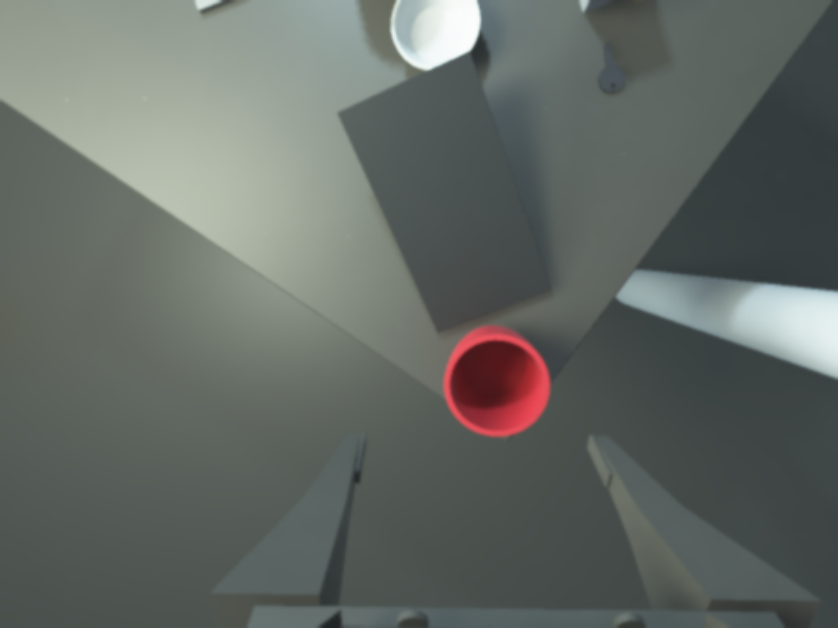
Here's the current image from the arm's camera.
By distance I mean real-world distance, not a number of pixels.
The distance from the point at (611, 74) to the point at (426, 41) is 7.0 inches.
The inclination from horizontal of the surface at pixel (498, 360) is 0°.
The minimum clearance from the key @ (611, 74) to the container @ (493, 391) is 9.6 inches.
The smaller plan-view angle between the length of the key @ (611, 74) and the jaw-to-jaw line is 80°.
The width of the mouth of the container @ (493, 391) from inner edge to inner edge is 3.2 inches.
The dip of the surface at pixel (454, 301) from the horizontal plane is 17°.
